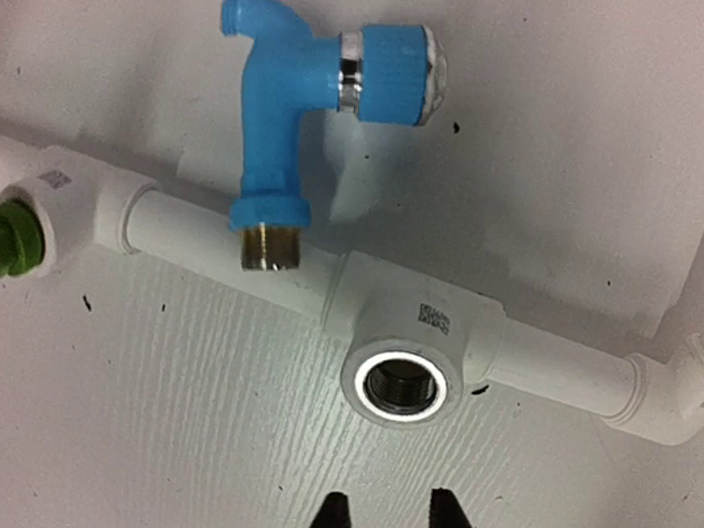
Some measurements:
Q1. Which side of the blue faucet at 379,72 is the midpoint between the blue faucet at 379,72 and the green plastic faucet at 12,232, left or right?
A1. Left.

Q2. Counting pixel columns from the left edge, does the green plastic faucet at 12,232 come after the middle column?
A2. No.

